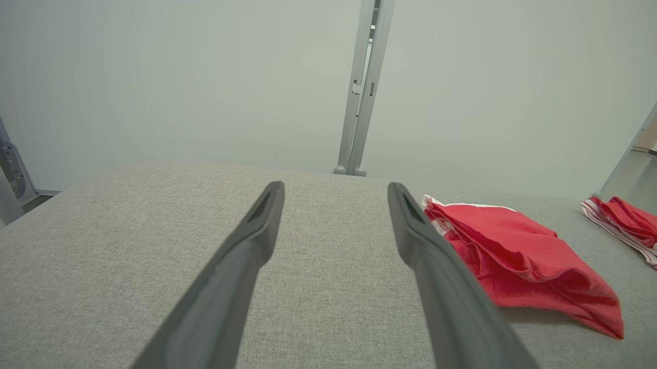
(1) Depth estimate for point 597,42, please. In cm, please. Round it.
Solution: It's roughly 66 centimetres from the lens.
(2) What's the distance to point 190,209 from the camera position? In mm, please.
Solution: Roughly 320 millimetres from the viewpoint.
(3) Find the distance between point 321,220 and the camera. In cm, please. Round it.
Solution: Roughly 33 centimetres.
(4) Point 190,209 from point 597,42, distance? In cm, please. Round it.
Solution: That's roughly 108 centimetres.
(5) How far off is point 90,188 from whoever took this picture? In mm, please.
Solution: The camera is 354 millimetres from point 90,188.
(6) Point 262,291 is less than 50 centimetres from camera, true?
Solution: Yes
